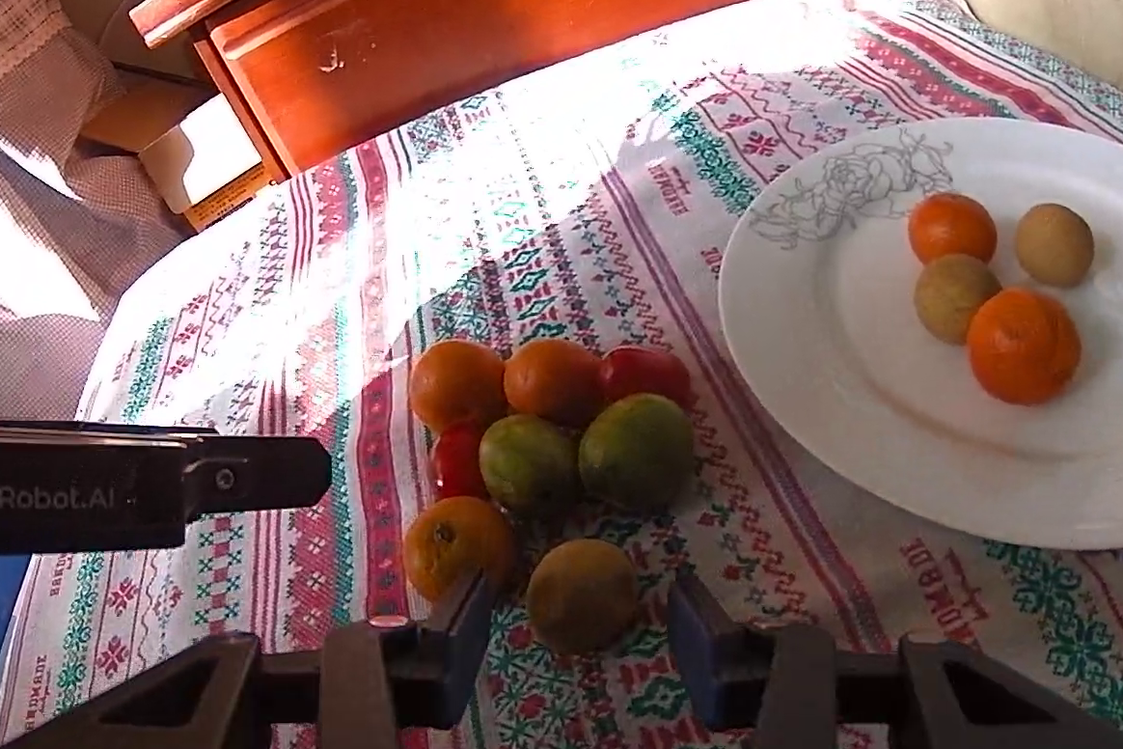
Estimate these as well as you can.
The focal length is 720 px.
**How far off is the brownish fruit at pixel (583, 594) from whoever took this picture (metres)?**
0.154 m

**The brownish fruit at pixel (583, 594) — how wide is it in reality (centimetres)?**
2.7 cm

